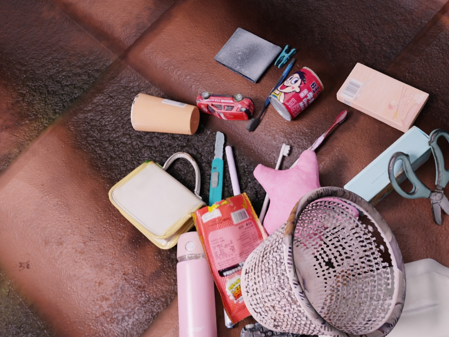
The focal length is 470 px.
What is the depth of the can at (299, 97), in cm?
92.6
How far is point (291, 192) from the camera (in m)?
0.807
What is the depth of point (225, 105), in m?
0.930
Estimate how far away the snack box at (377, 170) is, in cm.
83.8
